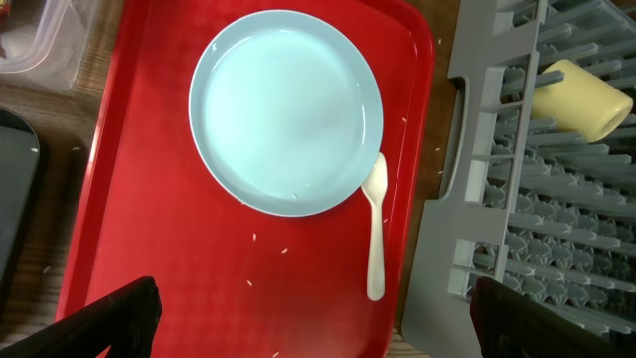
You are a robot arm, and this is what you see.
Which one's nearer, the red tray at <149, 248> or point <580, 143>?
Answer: red tray at <149, 248>
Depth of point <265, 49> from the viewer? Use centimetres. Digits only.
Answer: 29.9
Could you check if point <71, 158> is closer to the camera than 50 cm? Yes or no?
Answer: Yes
